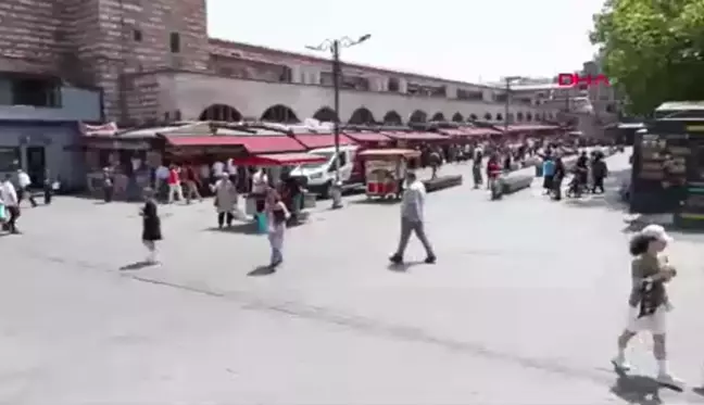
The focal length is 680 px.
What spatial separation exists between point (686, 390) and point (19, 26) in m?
32.3

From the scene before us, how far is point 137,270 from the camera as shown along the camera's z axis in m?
11.7

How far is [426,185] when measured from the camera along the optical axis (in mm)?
26078

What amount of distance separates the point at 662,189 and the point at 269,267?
33.4ft

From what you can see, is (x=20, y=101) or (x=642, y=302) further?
(x=20, y=101)

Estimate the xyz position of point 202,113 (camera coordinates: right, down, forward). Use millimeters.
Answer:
(-7073, -4218, 32344)

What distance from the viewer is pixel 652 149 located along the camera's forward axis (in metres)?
16.2

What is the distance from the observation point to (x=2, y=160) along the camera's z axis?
27.3 m

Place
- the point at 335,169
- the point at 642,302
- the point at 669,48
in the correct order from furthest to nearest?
the point at 335,169 > the point at 669,48 > the point at 642,302

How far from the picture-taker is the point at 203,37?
1483 inches

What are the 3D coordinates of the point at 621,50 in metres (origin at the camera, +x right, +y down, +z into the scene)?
(8.89, -5.01, 22.50)

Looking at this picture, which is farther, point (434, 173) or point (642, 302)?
point (434, 173)

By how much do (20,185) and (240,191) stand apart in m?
7.81

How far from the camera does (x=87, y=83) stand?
32.3 m

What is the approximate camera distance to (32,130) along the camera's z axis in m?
28.4

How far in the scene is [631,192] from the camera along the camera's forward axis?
17.2m

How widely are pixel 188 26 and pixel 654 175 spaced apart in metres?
27.2

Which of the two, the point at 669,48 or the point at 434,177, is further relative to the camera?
the point at 434,177

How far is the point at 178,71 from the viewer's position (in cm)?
3073

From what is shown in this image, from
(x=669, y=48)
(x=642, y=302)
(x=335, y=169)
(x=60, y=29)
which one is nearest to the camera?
(x=642, y=302)

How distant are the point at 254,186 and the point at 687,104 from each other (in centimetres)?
1124

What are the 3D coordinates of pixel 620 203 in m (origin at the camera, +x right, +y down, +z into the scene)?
(8.12, 0.03, 20.64)

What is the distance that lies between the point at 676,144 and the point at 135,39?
26111 mm
